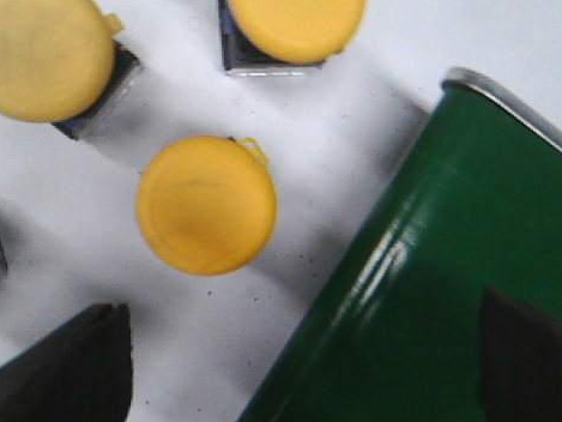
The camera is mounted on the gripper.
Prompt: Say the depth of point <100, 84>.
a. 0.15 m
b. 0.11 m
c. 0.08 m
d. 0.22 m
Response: a

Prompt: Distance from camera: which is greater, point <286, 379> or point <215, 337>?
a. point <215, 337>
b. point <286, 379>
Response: a

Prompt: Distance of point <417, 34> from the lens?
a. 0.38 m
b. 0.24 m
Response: b

